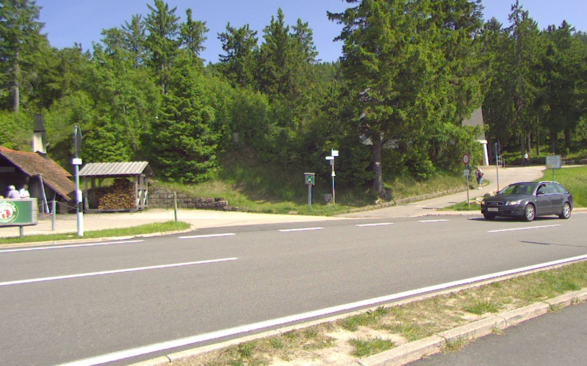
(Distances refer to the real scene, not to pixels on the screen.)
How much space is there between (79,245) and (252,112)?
942 inches

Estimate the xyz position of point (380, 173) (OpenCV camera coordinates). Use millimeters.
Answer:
(5542, -604, 28292)

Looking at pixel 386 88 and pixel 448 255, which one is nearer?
pixel 448 255

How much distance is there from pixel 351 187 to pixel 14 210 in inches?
787

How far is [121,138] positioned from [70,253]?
24.4 meters

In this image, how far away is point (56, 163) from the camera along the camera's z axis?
29729 mm

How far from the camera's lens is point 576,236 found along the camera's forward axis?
1083cm

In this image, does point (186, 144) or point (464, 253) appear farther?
point (186, 144)

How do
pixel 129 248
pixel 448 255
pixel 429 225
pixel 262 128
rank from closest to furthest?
1. pixel 448 255
2. pixel 129 248
3. pixel 429 225
4. pixel 262 128

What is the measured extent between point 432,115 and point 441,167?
9.41m

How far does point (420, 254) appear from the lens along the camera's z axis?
8416mm

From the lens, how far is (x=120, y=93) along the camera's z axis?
30.4 metres

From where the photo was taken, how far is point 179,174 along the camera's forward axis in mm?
29352

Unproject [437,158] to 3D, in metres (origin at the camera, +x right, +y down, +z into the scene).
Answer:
(11.43, -1.89, 35.18)

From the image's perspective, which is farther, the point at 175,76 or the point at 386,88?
the point at 175,76

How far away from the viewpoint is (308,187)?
28357mm

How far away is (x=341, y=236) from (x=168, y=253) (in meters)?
4.10

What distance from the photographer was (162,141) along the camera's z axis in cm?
2890

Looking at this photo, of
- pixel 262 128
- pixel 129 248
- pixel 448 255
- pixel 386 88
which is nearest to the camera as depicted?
pixel 448 255

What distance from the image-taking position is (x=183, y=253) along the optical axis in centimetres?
829

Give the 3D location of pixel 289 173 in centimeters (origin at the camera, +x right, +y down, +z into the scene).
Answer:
(-25, -64, 2977)

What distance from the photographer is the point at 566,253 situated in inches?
328

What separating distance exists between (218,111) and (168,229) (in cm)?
2252
